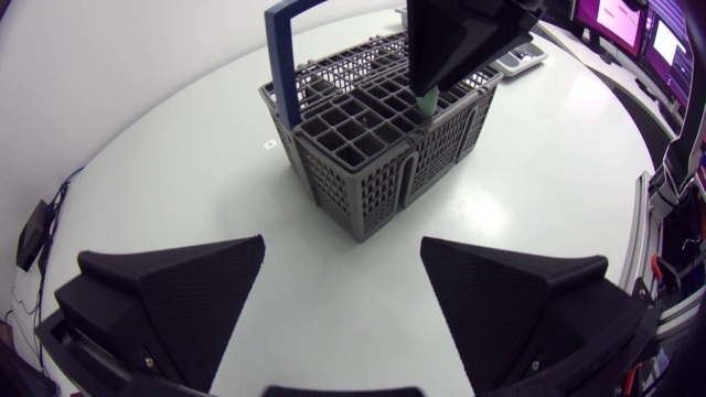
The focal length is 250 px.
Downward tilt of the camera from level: 58°
